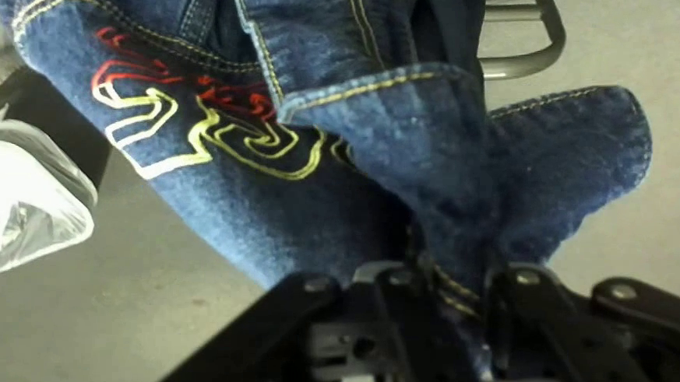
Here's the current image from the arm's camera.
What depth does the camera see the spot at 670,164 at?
about 1733 mm
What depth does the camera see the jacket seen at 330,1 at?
about 165 mm
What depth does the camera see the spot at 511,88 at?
about 1557 mm
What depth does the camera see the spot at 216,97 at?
about 173 mm
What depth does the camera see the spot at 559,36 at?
about 808 mm
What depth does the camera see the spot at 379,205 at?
about 163 mm
